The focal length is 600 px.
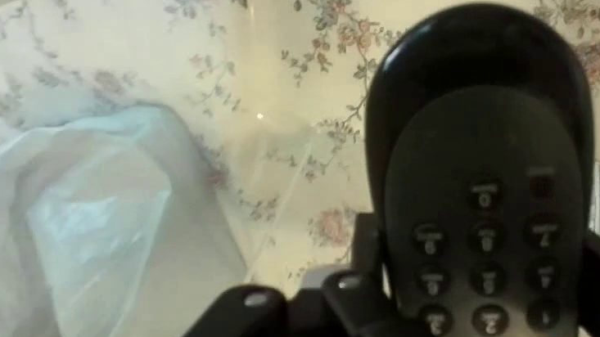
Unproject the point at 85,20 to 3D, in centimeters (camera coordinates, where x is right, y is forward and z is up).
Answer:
(-16.8, 49.8, 11.8)

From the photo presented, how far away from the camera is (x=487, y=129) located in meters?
0.13

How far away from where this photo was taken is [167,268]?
48.2 cm

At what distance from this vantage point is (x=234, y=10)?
45.1cm

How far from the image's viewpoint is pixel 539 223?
136 millimetres

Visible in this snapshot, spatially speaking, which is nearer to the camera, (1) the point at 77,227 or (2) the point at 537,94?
(2) the point at 537,94

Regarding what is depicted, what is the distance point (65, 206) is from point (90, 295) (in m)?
0.07

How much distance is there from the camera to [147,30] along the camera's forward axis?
1.590ft

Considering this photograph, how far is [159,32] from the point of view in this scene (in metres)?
0.48

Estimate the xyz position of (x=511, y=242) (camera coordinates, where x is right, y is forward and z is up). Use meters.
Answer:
(0.050, 0.138, -0.018)

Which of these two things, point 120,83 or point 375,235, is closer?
point 375,235

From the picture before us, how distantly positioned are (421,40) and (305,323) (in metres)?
0.07

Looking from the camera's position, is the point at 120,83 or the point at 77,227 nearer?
the point at 77,227

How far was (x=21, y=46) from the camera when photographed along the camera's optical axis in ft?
1.77

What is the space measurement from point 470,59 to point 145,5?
15.27 inches

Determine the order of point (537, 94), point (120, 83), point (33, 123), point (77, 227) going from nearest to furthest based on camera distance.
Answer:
point (537, 94) < point (77, 227) < point (120, 83) < point (33, 123)

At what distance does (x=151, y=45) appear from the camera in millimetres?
491

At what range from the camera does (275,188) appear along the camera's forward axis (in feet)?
1.73

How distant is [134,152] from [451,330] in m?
0.37

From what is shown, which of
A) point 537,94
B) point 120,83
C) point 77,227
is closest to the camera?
point 537,94

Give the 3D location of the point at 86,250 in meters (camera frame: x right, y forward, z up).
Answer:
(-0.157, 0.465, -0.061)

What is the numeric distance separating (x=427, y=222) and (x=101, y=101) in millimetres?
455

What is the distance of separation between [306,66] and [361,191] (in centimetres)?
11.2
